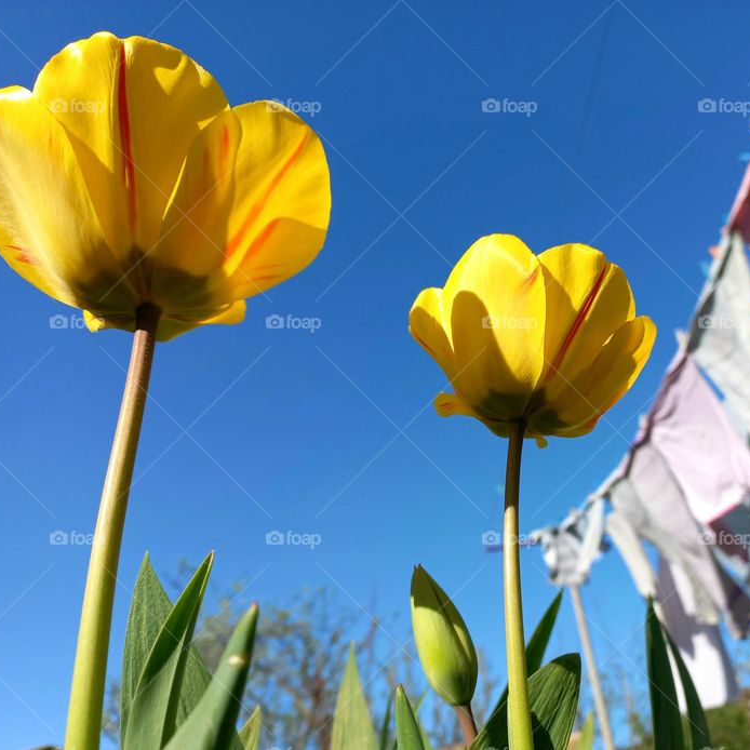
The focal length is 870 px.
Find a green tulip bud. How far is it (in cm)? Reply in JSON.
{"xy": [442, 641], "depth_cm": 24.4}
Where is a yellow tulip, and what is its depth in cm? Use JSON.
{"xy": [533, 336], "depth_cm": 27.9}
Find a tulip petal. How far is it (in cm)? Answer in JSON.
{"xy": [130, 124], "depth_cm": 22.7}
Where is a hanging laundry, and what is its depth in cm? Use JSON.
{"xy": [740, 351], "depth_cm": 160.7}
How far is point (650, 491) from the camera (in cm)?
181.0
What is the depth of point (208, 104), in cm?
23.1
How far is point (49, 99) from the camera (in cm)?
22.3
